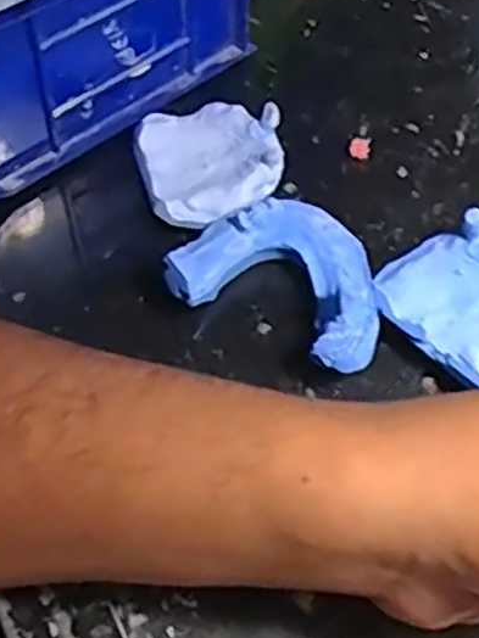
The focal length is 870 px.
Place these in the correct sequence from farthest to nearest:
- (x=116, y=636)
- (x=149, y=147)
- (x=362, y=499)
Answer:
(x=149, y=147) → (x=116, y=636) → (x=362, y=499)

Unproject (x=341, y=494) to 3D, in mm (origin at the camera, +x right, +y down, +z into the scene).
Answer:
(25, 42, 222)

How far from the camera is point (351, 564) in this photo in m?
0.23

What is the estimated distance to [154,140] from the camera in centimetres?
36.6

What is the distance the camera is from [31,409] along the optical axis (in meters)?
0.24

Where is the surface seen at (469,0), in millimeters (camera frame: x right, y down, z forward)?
(121, -166, 439)

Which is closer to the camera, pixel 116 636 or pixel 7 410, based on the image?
pixel 7 410

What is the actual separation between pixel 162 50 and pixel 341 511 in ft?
0.76

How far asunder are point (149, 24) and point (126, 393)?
0.18 meters

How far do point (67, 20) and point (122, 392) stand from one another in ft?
0.52

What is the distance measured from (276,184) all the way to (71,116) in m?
0.09

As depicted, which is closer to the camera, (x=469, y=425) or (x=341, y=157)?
(x=469, y=425)

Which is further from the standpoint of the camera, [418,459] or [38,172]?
[38,172]

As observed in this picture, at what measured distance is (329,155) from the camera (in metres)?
0.38

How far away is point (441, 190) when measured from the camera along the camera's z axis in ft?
1.21

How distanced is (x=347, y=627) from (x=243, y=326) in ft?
0.36

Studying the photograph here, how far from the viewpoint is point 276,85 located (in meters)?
0.40

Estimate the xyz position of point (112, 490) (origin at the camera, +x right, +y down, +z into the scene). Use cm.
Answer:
(-3.3, 4.3, 23.1)

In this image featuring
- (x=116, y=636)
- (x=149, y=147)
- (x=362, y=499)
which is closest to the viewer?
(x=362, y=499)

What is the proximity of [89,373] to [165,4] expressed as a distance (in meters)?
0.18

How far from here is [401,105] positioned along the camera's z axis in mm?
397

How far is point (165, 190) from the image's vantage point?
0.35 m

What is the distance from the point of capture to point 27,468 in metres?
0.24
